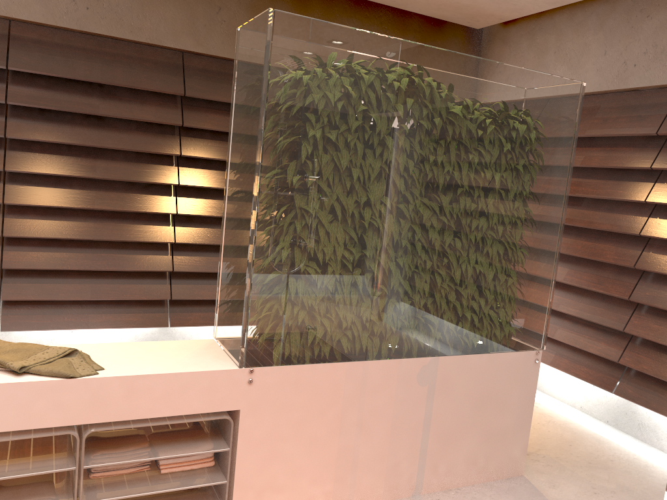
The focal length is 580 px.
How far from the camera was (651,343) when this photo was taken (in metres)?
3.30

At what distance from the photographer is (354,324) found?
2172 millimetres

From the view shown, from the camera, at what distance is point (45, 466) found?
70.8 inches

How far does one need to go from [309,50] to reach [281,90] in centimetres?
17

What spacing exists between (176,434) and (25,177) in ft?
6.97

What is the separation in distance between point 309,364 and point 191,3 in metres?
2.64

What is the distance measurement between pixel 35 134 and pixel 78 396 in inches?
84.1

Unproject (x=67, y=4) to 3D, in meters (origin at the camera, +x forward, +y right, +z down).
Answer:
(3.36, -1.55, -1.43)

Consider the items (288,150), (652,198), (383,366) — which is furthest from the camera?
(652,198)

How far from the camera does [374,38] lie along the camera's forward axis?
2022 millimetres

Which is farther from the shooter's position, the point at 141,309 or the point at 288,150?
the point at 141,309

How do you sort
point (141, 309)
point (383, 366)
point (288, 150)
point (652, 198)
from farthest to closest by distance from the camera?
point (141, 309) → point (652, 198) → point (383, 366) → point (288, 150)

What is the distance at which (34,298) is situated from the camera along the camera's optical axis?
346cm

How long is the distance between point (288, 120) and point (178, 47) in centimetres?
211

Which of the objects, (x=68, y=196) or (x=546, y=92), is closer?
(x=546, y=92)

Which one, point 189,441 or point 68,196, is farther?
point 68,196

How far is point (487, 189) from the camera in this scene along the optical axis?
2.35 meters

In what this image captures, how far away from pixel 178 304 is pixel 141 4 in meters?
1.92

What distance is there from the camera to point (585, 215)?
3.67 metres

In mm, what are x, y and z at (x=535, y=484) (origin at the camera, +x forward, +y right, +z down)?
(2644, 923, 1072)

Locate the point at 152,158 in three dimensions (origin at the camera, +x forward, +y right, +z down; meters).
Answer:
(3.71, -1.16, -0.59)

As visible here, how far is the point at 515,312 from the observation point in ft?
8.29

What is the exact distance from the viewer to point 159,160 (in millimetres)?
3725
